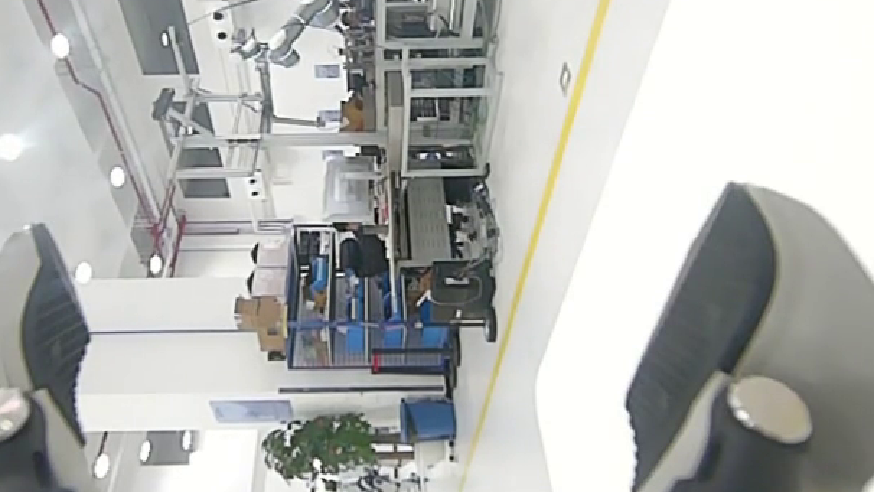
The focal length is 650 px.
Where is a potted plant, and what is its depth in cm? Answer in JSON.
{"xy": [338, 440], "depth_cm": 623.9}
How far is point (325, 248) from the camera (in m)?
5.882
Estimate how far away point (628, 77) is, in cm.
228.4
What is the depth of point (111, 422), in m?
6.289
